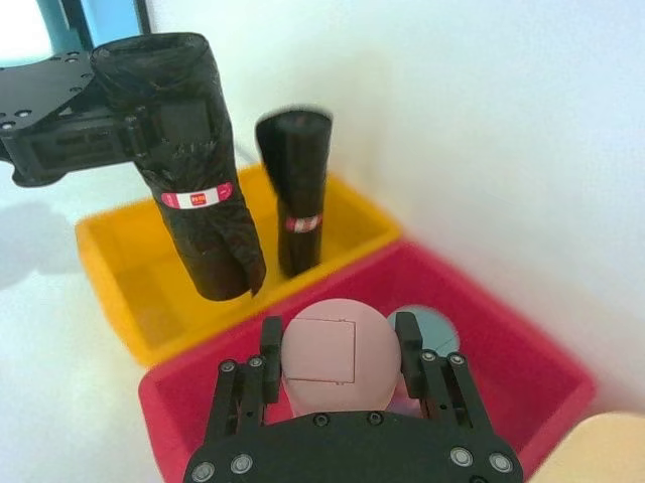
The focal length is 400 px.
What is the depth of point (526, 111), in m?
0.248
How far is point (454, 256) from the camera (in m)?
0.333
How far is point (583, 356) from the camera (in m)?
0.272
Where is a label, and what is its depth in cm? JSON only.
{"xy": [205, 198], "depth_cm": 20.5}
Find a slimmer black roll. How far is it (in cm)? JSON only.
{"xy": [162, 75], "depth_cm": 16.2}
